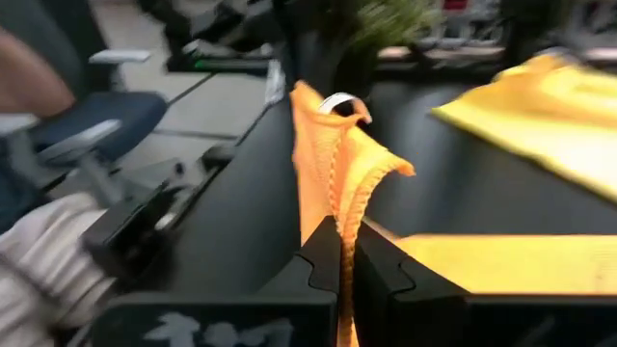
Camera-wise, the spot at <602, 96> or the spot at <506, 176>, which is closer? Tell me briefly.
The spot at <506, 176>, by the look of it.
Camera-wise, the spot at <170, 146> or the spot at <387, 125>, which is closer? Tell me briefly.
The spot at <387, 125>, by the look of it.
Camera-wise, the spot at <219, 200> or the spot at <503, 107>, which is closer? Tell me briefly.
The spot at <219, 200>, by the look of it.
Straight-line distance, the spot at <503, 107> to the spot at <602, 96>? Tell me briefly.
I'd say 11.7 cm.
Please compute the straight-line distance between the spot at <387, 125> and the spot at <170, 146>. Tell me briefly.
186.2 cm or so.
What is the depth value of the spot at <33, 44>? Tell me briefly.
Its depth is about 124.0 cm.
